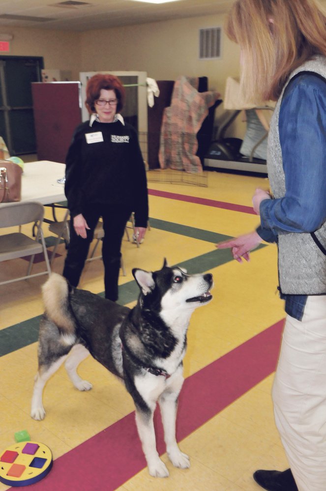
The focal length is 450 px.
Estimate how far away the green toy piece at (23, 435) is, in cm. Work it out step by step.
Edges: (14, 436), (30, 436)
Real span ~ 7.4 cm
Span in the image = 30 - 14 = 16 px
Depth = focal length * real span / span in the image = 450 * 7.4 / 16 = 208.1 cm
